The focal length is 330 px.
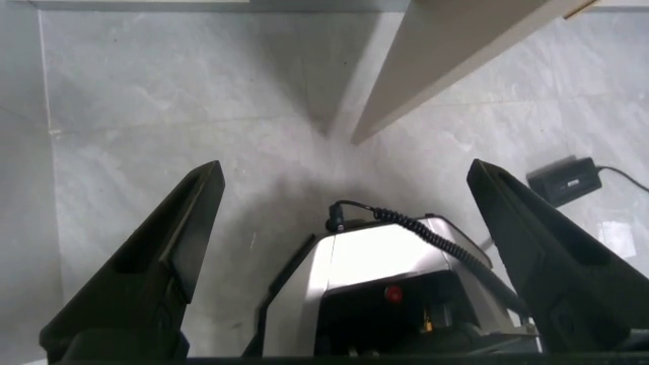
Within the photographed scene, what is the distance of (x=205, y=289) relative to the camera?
737mm

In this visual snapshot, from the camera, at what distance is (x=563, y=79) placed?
104.2 cm

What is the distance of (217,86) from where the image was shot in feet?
2.546

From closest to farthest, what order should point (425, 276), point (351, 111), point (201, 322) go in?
point (425, 276) → point (201, 322) → point (351, 111)

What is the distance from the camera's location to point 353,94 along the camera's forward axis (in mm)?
860

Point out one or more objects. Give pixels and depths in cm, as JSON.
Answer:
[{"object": "floor", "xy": [254, 121], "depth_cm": 79.2}]

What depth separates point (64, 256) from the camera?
2.231 ft

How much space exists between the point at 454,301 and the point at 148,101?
758 mm

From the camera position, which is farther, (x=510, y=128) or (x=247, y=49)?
(x=510, y=128)

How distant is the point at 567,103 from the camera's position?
3.391 feet

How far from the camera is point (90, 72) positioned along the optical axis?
712 millimetres

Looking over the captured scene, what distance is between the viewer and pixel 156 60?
0.746 meters

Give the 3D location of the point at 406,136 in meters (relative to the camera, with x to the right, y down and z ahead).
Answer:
(0.215, -0.133, 0.885)

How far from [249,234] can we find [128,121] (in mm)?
365

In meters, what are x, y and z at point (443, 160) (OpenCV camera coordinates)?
(0.322, -0.070, 0.906)

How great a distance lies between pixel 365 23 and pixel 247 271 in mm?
699

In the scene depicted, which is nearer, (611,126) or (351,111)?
(351,111)

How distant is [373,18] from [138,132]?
0.656m
